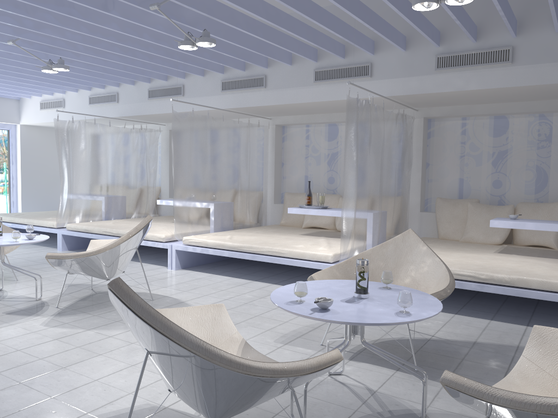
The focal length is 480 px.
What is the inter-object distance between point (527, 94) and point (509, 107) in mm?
515

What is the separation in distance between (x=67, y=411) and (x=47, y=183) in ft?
27.3

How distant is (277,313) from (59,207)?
14.3 ft

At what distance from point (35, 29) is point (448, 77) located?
4037 mm

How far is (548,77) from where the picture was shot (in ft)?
14.4

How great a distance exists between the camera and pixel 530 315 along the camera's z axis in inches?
159

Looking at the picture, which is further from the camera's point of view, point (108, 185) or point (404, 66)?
point (108, 185)

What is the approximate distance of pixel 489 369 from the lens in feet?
9.39

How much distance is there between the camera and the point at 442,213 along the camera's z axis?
582 centimetres

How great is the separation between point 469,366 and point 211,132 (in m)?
4.23

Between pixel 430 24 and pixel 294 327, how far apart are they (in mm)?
3093

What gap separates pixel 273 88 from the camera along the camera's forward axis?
598 cm

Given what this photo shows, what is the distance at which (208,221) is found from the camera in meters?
6.15

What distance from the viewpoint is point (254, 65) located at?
5833 mm

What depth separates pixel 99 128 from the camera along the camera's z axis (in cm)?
729

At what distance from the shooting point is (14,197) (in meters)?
9.22

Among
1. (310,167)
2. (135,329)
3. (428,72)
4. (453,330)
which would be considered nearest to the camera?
(135,329)

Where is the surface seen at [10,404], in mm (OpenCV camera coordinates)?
(-1297, 942, 2330)

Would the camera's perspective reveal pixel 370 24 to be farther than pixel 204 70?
No

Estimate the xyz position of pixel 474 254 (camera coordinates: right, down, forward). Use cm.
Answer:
(187, 44, 460)

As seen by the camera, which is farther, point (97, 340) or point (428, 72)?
point (428, 72)

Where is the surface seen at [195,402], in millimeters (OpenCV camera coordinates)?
(-303, 706, 1762)

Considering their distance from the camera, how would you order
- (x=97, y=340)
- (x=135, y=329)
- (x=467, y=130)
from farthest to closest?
1. (x=467, y=130)
2. (x=97, y=340)
3. (x=135, y=329)
